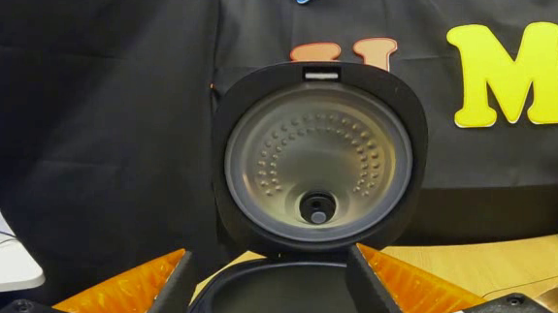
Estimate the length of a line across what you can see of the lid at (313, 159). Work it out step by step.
True size ≈ 21.7 cm
Edges: (213, 159), (422, 159)
Apparent size = 422 - 213 = 209 px
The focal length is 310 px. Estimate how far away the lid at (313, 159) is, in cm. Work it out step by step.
Depth = focal length * true size / apparent size = 310 * 21.7 / 209 = 32.2 cm
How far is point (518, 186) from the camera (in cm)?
55.1
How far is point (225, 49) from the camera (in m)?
1.055
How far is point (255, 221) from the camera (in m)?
0.337
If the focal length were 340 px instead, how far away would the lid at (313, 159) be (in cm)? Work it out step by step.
Depth = focal length * true size / apparent size = 340 * 21.7 / 209 = 35.3 cm
